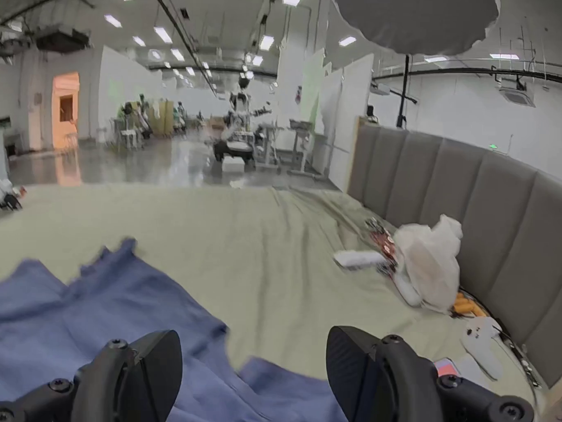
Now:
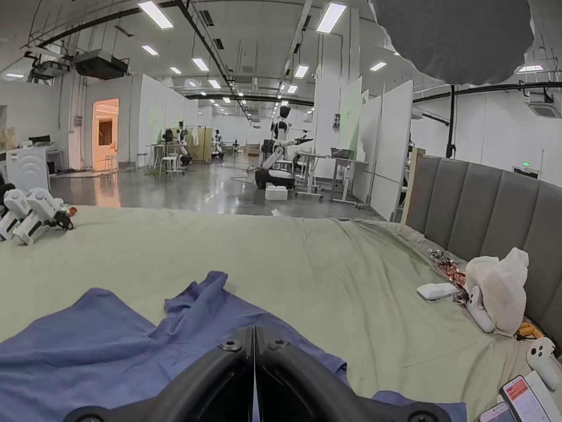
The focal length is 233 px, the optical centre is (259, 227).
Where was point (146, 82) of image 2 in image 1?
[107, 54]
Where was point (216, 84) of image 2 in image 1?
[180, 56]
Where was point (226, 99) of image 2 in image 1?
[190, 70]
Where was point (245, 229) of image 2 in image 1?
[176, 198]
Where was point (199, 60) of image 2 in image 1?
[162, 31]
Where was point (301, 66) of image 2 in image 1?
[266, 37]
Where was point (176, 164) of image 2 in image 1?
[136, 138]
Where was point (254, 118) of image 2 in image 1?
[219, 90]
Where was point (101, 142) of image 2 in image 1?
[62, 119]
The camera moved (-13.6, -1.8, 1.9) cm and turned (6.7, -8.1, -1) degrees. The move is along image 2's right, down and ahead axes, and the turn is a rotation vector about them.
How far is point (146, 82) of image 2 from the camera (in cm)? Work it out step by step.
Match in image 1: (107, 54)
Lens distortion: too large to triangulate
Depth ≈ 539.6 cm
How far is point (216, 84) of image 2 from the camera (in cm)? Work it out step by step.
Match in image 1: (180, 56)
Lens distortion: too large to triangulate
Depth ≈ 634.8 cm
